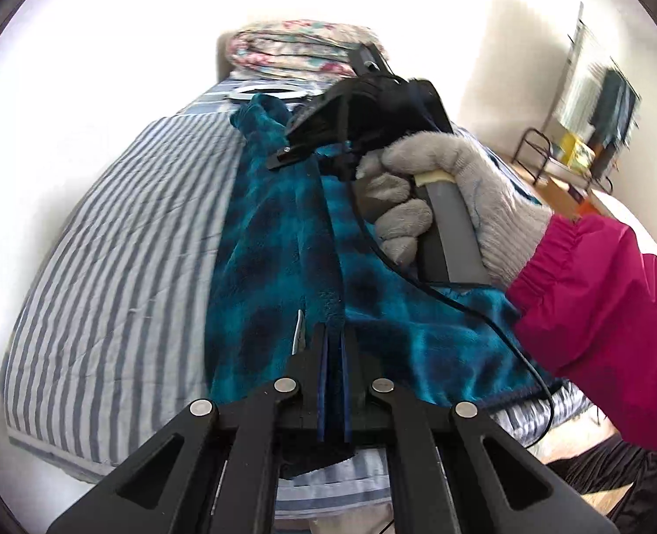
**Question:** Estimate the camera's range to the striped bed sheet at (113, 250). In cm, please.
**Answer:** 24.5 centimeters, roughly.

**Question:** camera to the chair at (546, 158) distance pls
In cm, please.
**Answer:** I'd say 150.7 centimeters.

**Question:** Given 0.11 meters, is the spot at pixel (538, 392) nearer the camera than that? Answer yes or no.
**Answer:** No

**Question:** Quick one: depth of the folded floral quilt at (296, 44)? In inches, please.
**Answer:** The folded floral quilt at (296, 44) sits about 35.2 inches away.

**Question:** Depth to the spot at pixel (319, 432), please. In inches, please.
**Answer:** Maybe 2.5 inches.

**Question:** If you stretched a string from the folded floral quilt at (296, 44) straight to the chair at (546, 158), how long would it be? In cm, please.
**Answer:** Approximately 201.7 centimeters.

